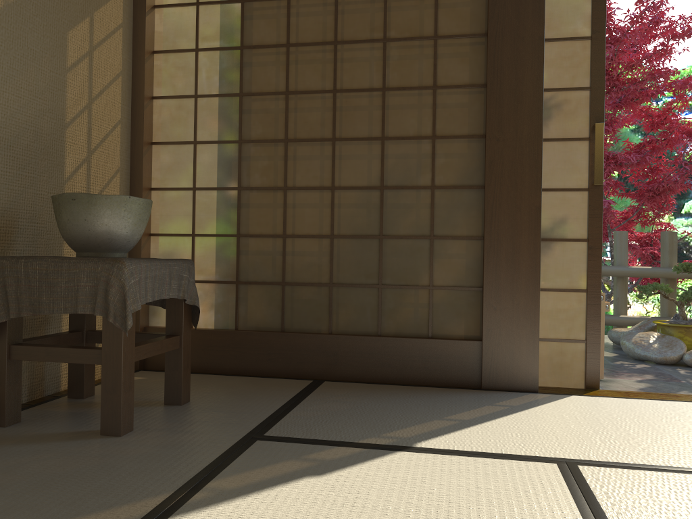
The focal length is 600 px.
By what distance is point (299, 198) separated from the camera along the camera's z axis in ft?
10.3

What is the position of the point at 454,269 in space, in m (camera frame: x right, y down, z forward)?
(0.54, 0.05, 2.97)

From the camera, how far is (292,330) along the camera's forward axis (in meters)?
3.13

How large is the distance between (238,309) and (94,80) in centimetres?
133

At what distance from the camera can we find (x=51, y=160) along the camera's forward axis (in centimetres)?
259

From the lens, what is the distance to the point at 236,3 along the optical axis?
3.20 meters

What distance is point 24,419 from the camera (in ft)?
7.14

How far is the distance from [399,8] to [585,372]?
2.04 metres

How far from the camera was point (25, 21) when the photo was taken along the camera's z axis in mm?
2425

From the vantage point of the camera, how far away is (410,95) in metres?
3.02

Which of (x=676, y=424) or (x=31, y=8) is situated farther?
(x=31, y=8)

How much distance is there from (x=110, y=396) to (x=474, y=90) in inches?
84.5

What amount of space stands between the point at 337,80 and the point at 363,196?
0.62m

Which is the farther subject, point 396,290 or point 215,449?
point 396,290

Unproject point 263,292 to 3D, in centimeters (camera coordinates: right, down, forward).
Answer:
(-44, 17, 316)

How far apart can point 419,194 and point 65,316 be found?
177cm

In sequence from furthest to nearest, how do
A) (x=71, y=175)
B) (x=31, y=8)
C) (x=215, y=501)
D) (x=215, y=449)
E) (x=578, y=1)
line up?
1. (x=578, y=1)
2. (x=71, y=175)
3. (x=31, y=8)
4. (x=215, y=449)
5. (x=215, y=501)

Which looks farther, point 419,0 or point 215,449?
point 419,0

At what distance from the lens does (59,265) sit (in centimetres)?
202

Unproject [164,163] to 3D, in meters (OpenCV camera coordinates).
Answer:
(-0.99, -0.52, 3.27)

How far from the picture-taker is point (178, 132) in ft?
10.7

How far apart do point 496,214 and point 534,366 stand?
737 millimetres

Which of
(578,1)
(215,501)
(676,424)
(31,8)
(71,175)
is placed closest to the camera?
(215,501)
